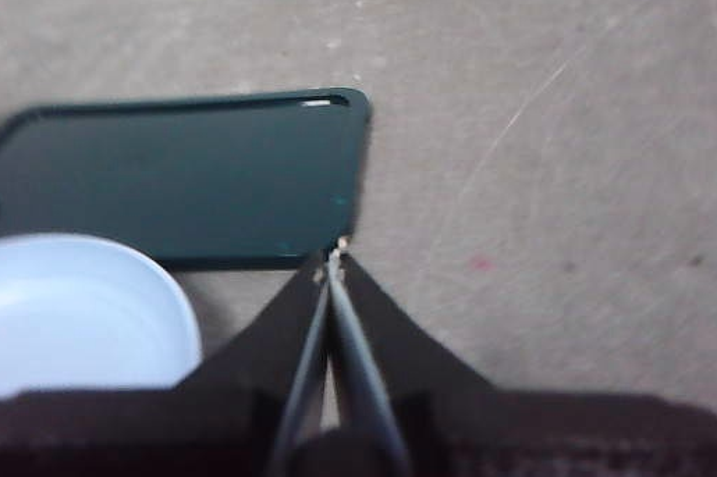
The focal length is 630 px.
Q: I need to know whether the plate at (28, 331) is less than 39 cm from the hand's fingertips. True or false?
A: true
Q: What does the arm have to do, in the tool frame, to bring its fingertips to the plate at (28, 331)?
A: left 14.1 cm, then down 11.5 cm, then forward 13.9 cm
